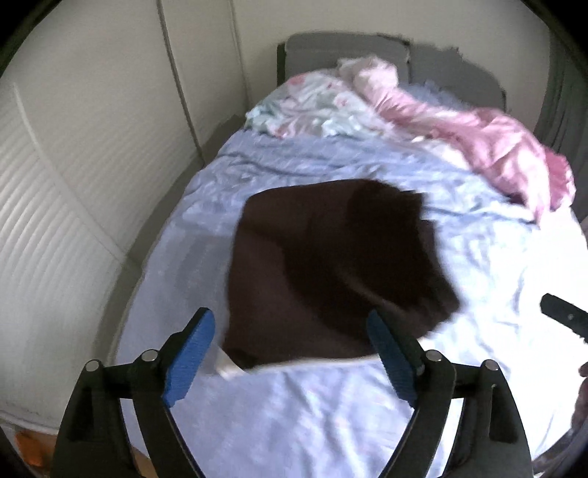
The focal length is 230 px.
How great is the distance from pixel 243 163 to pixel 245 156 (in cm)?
5.5

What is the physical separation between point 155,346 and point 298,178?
46.3 centimetres

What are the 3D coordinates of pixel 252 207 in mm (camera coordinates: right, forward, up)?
(-54, 313, 60)

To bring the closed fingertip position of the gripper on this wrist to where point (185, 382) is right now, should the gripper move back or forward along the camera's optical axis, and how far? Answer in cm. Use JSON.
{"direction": "back", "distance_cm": 5.8}

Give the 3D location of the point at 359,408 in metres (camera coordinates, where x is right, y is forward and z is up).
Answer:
(0.098, 0.255, -0.225)

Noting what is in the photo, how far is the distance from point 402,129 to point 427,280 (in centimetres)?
64.4

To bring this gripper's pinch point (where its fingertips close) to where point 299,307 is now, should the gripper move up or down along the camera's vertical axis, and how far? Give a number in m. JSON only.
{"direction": "down", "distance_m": 0.026}

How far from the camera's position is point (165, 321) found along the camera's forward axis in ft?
1.174

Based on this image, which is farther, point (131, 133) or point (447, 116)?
point (131, 133)

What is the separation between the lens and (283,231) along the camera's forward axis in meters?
0.276

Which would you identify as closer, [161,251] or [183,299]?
[183,299]

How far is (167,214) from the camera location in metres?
1.146

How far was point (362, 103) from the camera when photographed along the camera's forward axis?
0.692 meters

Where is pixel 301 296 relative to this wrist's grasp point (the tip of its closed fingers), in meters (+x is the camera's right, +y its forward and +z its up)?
(0.012, 0.110, -0.016)

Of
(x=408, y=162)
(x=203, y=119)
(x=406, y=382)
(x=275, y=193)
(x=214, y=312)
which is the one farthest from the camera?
(x=203, y=119)

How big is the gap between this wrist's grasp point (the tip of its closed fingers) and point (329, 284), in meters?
0.112

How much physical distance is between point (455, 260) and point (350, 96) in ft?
2.322

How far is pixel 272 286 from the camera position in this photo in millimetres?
251

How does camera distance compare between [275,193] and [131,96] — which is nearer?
[275,193]

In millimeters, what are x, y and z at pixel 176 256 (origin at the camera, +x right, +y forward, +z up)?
(-242, 437, -14)

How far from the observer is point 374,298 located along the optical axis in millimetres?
212

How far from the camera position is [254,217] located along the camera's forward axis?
0.990 ft

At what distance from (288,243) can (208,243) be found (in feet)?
0.770

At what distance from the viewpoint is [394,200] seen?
22.1 centimetres

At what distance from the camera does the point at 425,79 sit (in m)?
1.029

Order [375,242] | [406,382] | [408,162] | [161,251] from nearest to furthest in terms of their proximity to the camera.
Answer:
[406,382] → [375,242] → [161,251] → [408,162]
